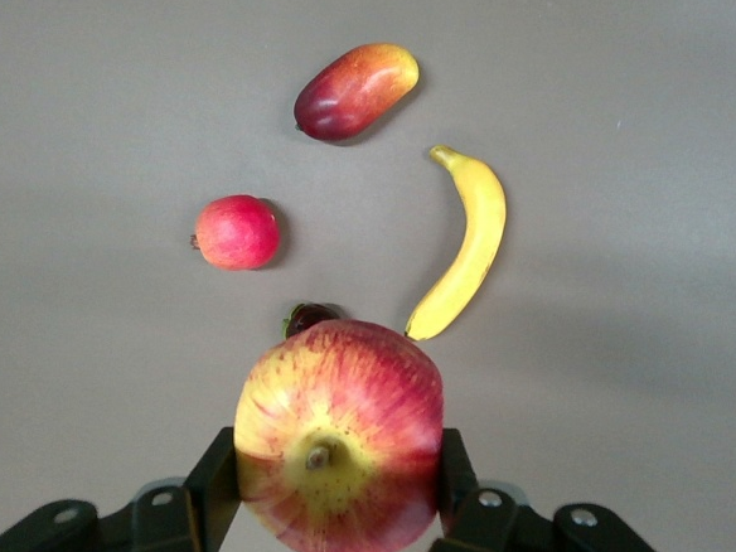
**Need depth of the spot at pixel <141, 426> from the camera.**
570mm

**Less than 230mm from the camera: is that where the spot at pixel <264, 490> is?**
Yes

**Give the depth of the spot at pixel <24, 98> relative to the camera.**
539mm

